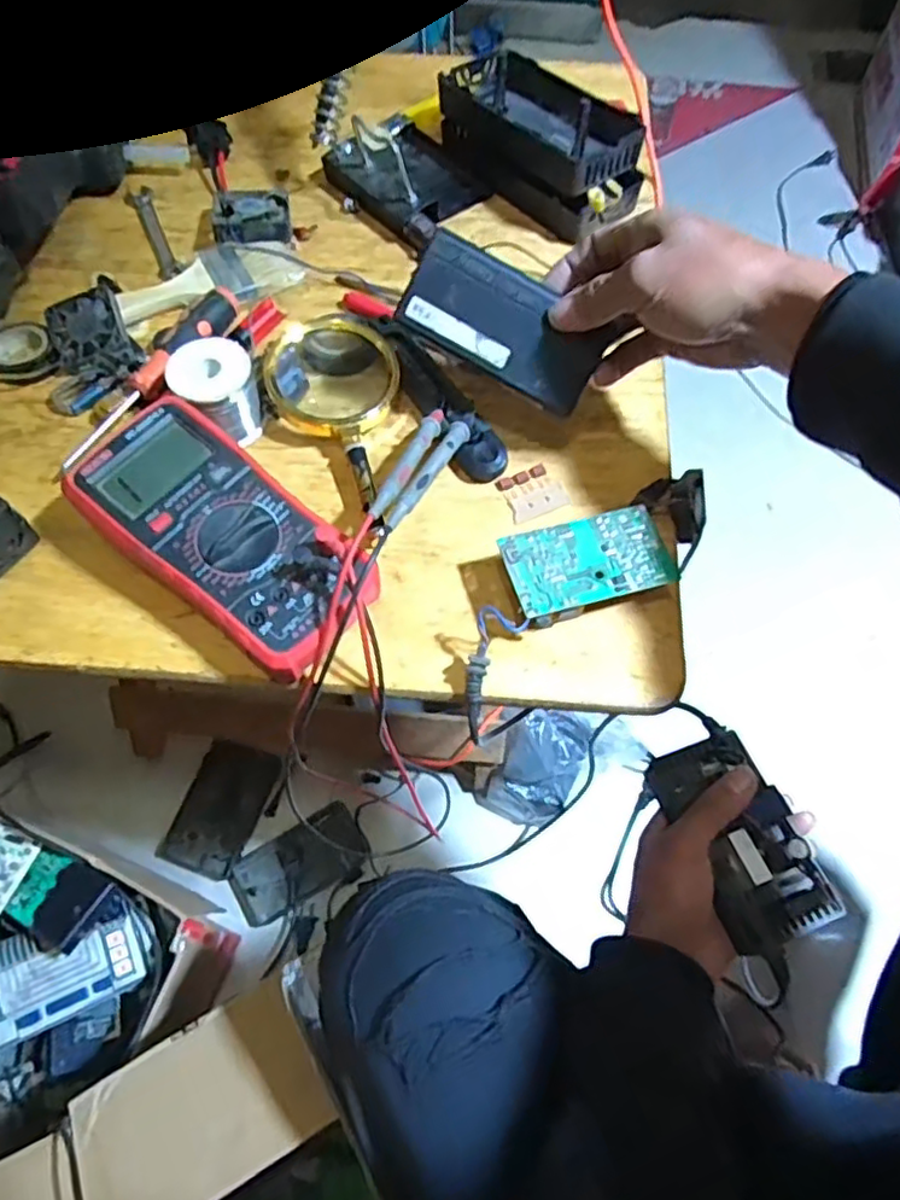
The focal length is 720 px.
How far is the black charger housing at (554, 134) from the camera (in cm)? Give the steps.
Edges: (437, 87), (640, 193)
Real span parallel to the image plane: about 19.0 cm
Span in pixels = sqrt((640 - 437)^2 + (193 - 87)^2) = 229 px
Depth = focal length * real span / span in pixels = 720 * 19.0 / 229 = 59.7 cm
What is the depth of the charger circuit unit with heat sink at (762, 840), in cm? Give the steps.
Edges: (673, 751), (782, 953)
Real span parallel to the image plane: about 15.1 cm
Span in pixels = sqrt((782 - 673)^2 + (953 - 751)^2) = 230 px
Depth = focal length * real span / span in pixels = 720 * 15.1 / 230 = 47.3 cm
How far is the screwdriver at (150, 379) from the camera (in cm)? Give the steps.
Edges: (61, 466), (238, 311)
Real span parallel to the image plane: about 16.2 cm
Span in pixels = sqrt((238 - 61)^2 + (466 - 311)^2) = 235 px
Depth = focal length * real span / span in pixels = 720 * 16.2 / 235 = 49.6 cm
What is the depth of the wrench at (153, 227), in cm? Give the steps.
Edges: (136, 191), (172, 278)
Real span parallel to the image plane: about 7.8 cm
Span in pixels = sqrt((172 - 136)^2 + (278 - 191)^2) = 94 px
Depth = focal length * real span / span in pixels = 720 * 7.8 / 94 = 59.7 cm
